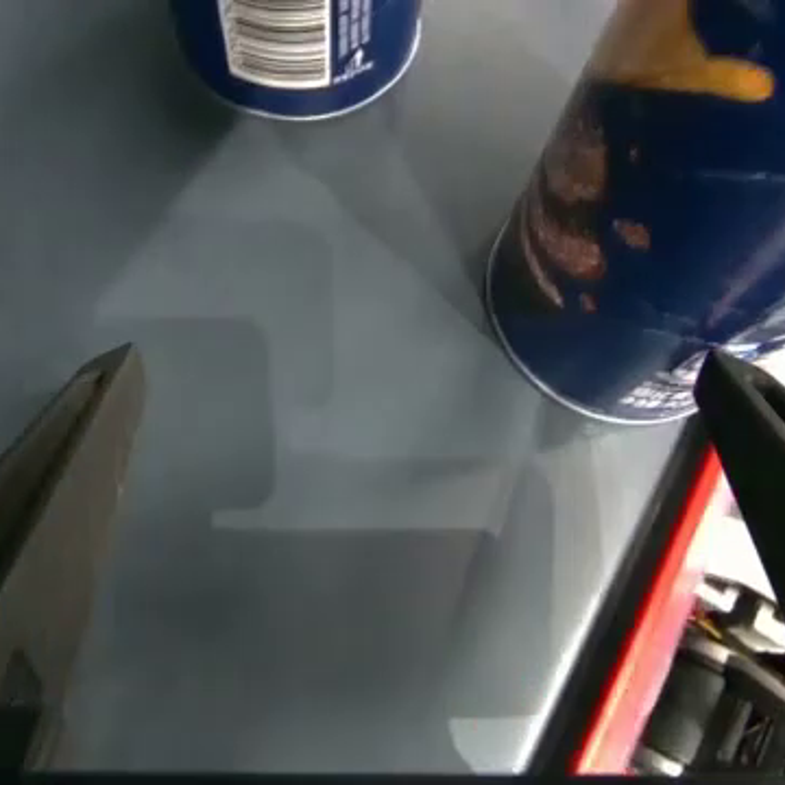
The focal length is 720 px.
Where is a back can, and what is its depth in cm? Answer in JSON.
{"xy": [297, 44], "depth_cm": 15.3}
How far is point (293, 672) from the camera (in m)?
0.148
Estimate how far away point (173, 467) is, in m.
0.160
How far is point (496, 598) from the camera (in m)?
0.153
